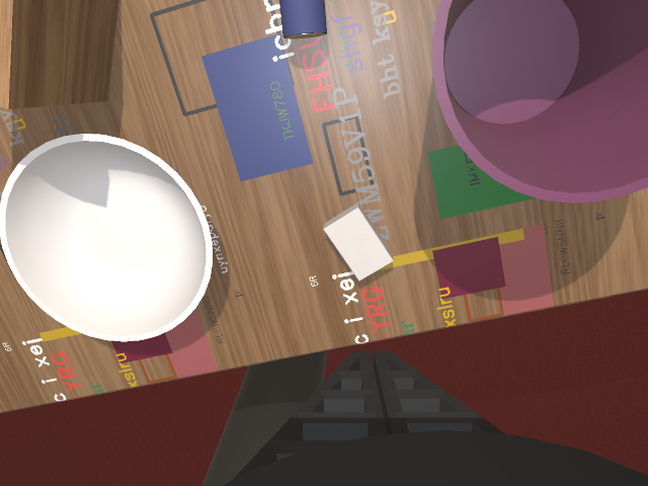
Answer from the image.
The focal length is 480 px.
If you measured straight from the bowl at (x=105, y=237) to pixel (x=8, y=138) with a ruler, what would you get?
0.065 m.
Give me the depth of the cup at (x=548, y=93).
0.205 m.
Which is closer: pixel (x=473, y=68), pixel (x=79, y=296)?
Pixel (x=473, y=68).
checking depth order, the block at (x=358, y=242) or pixel (x=195, y=437) nearer the camera?
The block at (x=358, y=242).
Is the distance from the camera to the bowl at (x=105, y=237) smaller than the distance from the camera to pixel (x=510, y=132)? Write 1 for yes and 0 for no.
0
If I'm looking through this camera, how far away is pixel (x=8, y=138)?
0.232 m.
depth of pixel (x=54, y=174)
0.221 m.
What distance separates pixel (x=106, y=304) from the camera?
0.242 m.
